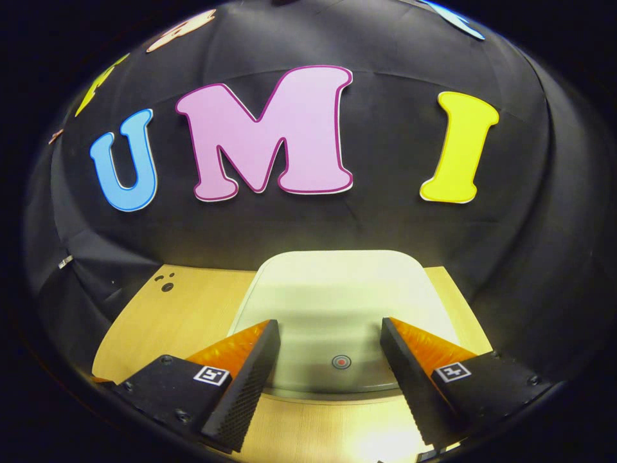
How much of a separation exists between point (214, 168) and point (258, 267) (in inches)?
14.70

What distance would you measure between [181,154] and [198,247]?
334 mm

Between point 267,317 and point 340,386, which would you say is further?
point 267,317

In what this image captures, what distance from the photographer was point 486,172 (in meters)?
0.33

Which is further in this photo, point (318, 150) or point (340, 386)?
point (318, 150)

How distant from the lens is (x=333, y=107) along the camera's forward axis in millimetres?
298

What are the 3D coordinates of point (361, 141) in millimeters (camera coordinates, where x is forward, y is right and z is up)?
(337, 93, 189)

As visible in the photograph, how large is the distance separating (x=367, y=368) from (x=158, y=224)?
645 mm

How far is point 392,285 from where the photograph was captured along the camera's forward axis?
20.1 cm

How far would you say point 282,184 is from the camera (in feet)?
1.33

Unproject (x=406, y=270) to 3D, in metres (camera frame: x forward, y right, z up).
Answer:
(0.222, 0.116, -0.052)

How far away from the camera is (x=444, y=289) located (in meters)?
0.50

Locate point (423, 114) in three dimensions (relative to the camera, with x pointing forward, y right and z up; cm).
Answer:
(28.2, 20.6, 25.1)

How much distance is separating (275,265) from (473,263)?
65.7 centimetres

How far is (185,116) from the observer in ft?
1.00

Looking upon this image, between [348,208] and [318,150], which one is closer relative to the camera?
[318,150]

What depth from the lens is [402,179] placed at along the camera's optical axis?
379 mm

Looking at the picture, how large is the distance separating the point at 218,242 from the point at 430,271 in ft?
2.18

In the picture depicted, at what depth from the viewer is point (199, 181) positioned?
0.41 metres

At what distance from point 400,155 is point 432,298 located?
30.4cm

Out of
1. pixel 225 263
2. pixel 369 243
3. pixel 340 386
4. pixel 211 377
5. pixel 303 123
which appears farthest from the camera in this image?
pixel 225 263

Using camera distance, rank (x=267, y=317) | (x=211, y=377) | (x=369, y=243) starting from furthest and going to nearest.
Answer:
(x=369, y=243)
(x=267, y=317)
(x=211, y=377)

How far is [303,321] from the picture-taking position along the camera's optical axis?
0.17m
